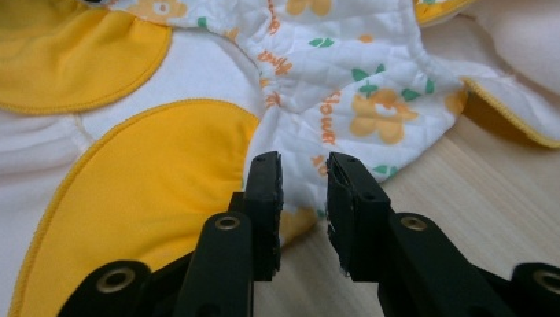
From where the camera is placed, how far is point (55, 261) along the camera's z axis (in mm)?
104

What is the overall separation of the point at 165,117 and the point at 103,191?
3.9 cm

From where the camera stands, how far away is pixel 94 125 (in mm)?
140

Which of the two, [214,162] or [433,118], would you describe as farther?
[433,118]

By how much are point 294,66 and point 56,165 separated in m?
0.114

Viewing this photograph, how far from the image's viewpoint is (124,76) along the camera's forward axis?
14.7cm

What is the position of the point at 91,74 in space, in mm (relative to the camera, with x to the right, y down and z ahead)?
(-92, -41, 144)

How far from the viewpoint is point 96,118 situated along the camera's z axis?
0.464 ft

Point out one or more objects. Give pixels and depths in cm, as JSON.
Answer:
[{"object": "dress", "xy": [331, 76], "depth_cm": 13.1}]

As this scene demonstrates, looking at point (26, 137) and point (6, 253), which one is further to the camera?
point (26, 137)

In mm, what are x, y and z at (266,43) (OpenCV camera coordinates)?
(-6, -56, 144)

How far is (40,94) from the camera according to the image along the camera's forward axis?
141 millimetres

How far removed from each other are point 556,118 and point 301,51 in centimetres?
12.3

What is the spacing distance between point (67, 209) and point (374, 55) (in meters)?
0.138

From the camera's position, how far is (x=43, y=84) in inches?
5.58

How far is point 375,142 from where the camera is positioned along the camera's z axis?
12.7 cm

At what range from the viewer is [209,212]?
0.103 metres

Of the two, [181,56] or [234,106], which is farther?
[181,56]
